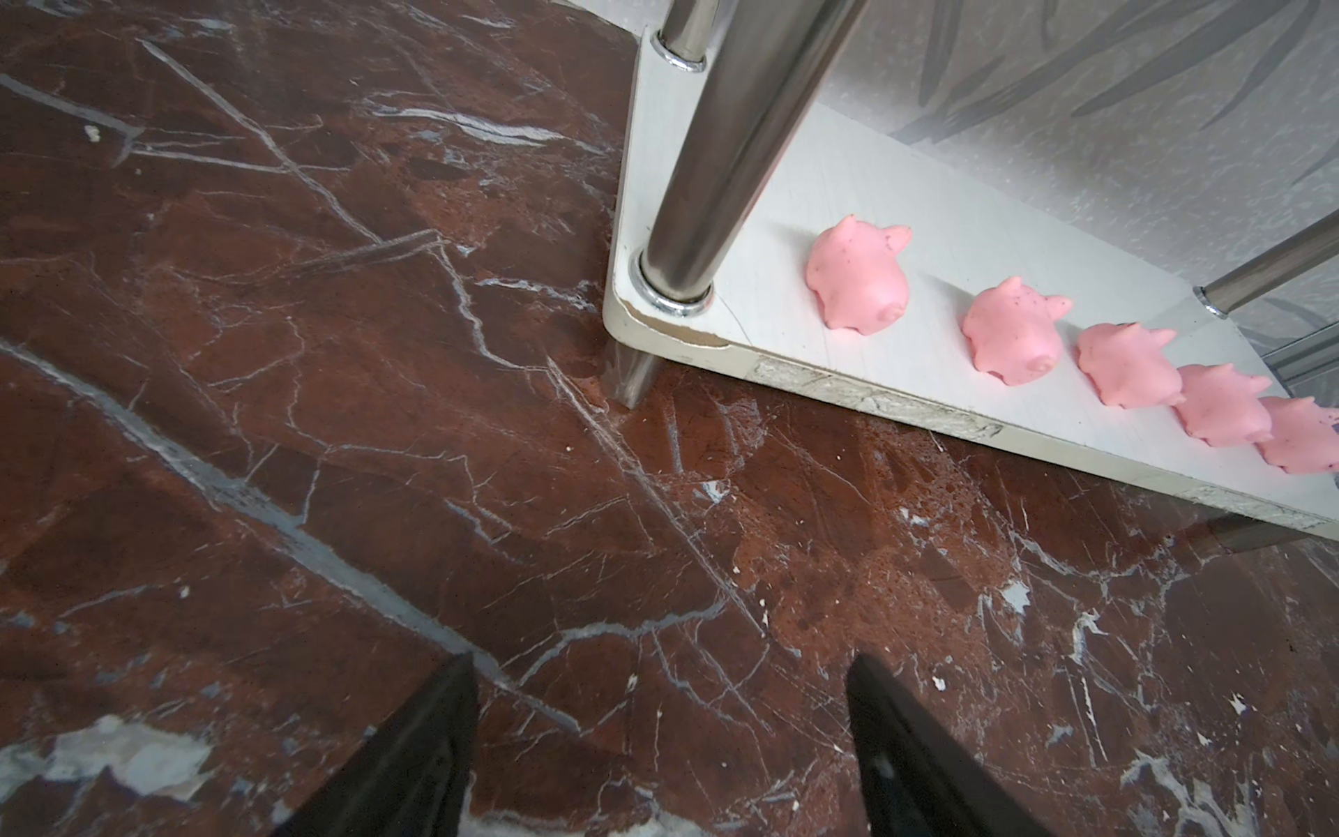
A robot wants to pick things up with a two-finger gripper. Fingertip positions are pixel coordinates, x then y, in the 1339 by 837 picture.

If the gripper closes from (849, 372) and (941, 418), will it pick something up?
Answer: No

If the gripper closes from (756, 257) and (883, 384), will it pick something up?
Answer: No

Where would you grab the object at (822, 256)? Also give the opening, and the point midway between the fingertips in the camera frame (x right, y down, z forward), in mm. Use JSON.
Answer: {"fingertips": [[782, 236], [905, 349]], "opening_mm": 63, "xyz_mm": [69, -46, 186]}

